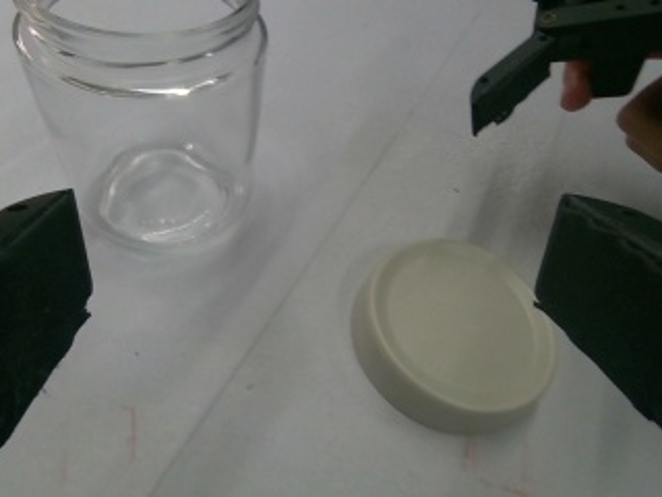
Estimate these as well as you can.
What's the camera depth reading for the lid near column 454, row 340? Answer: 17.9 cm
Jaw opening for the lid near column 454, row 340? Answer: 7.8 cm
